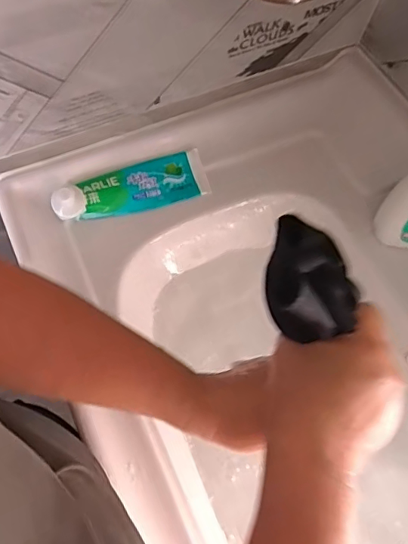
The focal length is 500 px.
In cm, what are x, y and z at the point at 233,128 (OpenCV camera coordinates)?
(3.3, -17.1, 58.5)

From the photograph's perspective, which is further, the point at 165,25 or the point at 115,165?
the point at 115,165

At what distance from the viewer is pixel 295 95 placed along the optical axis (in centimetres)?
60.1

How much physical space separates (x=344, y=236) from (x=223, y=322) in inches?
6.76

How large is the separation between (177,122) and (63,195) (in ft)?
0.553

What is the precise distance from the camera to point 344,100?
60.4cm

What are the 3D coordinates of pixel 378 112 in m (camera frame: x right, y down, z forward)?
(0.205, -0.191, 0.606)

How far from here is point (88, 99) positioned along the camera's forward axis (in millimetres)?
485

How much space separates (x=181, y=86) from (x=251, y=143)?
11.0cm

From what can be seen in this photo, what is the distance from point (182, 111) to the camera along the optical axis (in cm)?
57.0

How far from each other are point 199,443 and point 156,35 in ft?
1.314

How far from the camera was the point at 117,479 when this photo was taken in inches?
16.73

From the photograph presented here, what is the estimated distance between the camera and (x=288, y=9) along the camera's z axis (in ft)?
1.671

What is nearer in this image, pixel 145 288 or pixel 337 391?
pixel 337 391

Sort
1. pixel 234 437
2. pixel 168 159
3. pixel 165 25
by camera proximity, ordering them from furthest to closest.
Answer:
1. pixel 168 159
2. pixel 165 25
3. pixel 234 437

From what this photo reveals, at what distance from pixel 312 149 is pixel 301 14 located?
0.488ft

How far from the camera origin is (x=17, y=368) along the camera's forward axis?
1.009ft

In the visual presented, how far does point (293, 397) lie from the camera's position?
1.025 feet

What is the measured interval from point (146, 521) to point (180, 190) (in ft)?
1.100

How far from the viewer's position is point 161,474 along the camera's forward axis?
45.1 centimetres

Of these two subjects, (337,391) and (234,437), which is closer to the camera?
(337,391)

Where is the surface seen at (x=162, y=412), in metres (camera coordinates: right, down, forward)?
(-0.030, 0.096, 0.350)

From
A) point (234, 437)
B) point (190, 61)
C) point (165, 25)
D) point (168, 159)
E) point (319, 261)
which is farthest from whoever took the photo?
point (168, 159)
